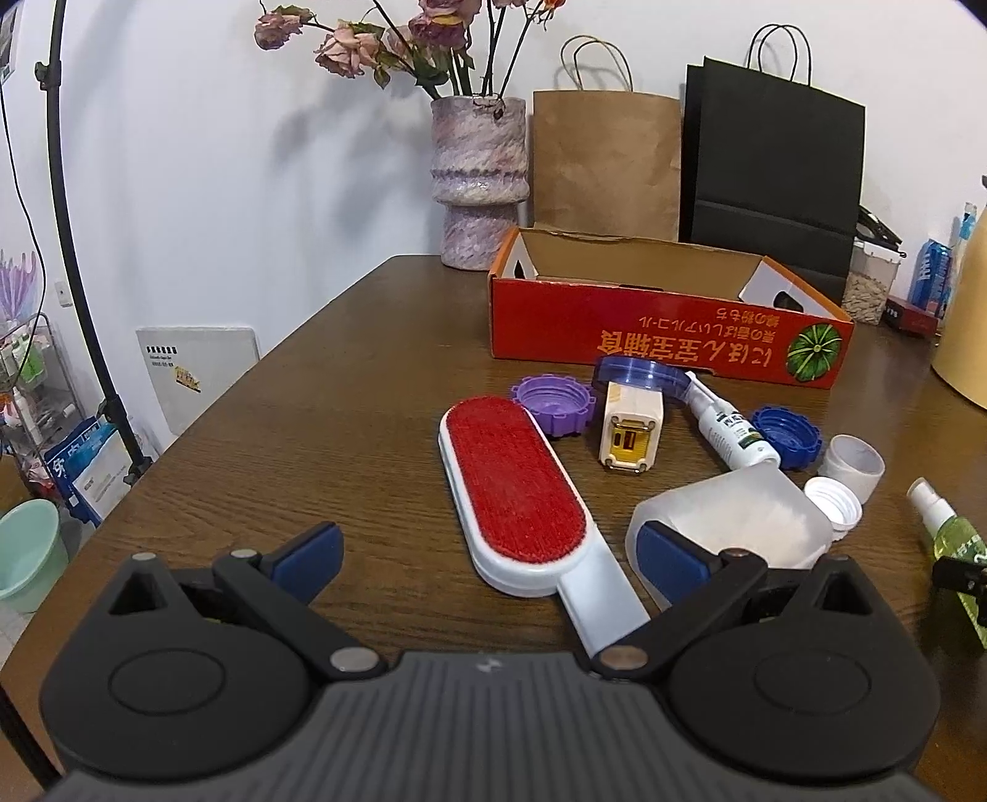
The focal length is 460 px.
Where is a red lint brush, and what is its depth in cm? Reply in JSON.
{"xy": [536, 541], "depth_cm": 18.2}
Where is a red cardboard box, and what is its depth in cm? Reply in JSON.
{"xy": [577, 299], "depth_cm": 33.3}
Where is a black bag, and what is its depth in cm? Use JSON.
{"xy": [772, 152], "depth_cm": 43.4}
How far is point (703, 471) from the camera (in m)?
0.256
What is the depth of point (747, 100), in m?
0.409
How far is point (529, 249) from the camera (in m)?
0.533
